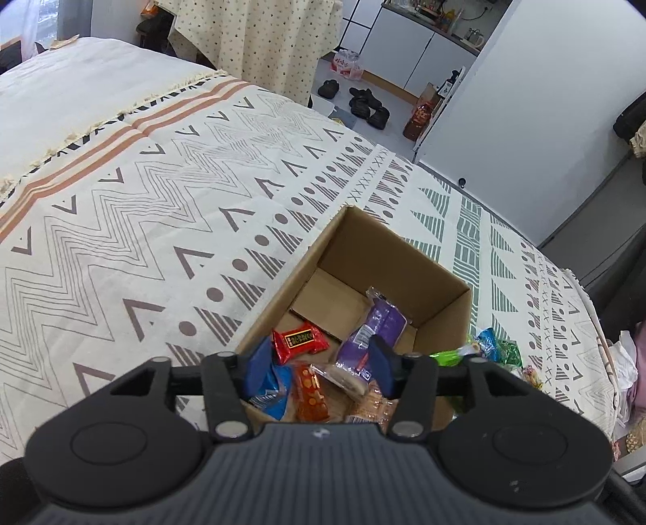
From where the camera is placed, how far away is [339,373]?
0.234 metres

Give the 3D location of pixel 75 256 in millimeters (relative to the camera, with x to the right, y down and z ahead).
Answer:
(-266, -13, 247)

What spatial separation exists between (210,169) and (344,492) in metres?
0.425

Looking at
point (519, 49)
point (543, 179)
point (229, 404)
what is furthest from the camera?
point (543, 179)

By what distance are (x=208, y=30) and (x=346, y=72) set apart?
1858 millimetres

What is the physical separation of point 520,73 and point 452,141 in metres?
0.548

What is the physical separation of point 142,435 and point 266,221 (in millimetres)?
332

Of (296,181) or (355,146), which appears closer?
(296,181)

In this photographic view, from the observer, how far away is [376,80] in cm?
223.4

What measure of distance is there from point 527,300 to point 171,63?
974 millimetres

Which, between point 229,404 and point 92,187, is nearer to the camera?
point 229,404

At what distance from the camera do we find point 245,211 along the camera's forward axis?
364 mm

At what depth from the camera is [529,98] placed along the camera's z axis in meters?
1.004

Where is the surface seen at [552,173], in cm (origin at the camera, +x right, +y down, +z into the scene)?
(122.8, -49.9, 117.1)

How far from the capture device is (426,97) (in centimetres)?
174.0

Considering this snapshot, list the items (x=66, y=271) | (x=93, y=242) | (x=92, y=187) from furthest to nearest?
(x=92, y=187) → (x=93, y=242) → (x=66, y=271)

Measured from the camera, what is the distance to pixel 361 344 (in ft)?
0.847

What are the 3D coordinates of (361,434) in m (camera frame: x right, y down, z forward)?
(0.009, 0.036, 0.058)

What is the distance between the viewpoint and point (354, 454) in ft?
0.169

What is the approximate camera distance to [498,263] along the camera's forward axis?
1.631ft

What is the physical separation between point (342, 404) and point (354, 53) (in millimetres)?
2697

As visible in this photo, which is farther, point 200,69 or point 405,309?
point 200,69

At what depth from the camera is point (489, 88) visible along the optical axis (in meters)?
1.081
